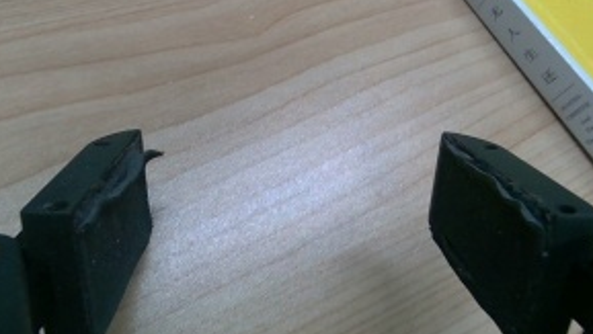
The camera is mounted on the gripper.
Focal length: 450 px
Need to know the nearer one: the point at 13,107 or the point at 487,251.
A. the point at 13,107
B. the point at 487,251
B
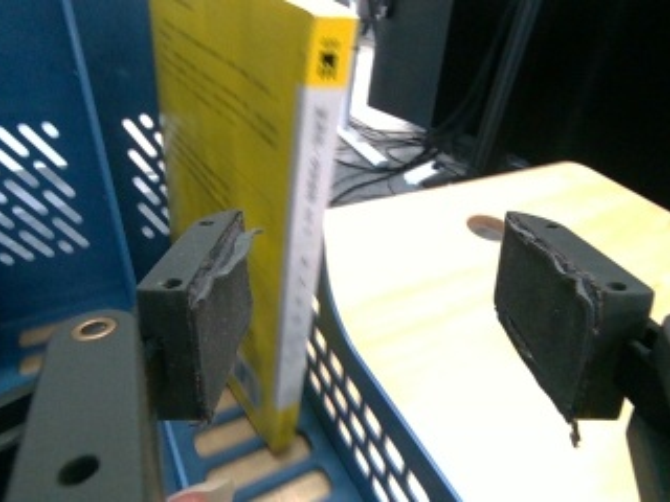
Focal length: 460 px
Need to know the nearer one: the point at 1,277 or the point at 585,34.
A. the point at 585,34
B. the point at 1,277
B
